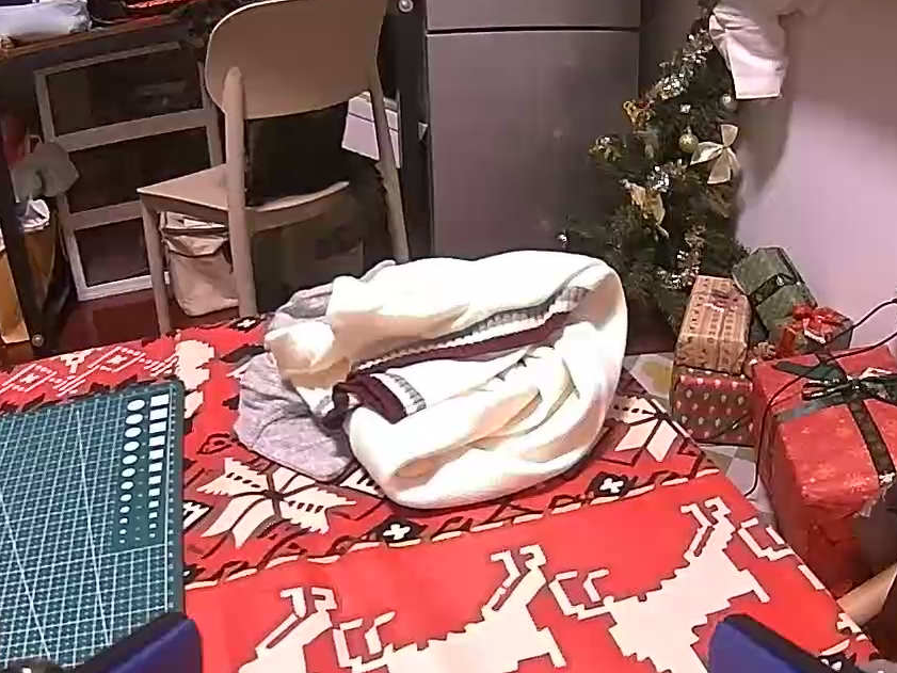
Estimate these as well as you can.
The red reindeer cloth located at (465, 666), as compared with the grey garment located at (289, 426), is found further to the right in the image.
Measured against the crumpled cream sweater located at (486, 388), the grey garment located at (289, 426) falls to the left in the image.
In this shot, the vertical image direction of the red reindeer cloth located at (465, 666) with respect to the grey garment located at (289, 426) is down.
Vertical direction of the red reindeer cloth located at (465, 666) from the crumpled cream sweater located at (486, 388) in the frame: down
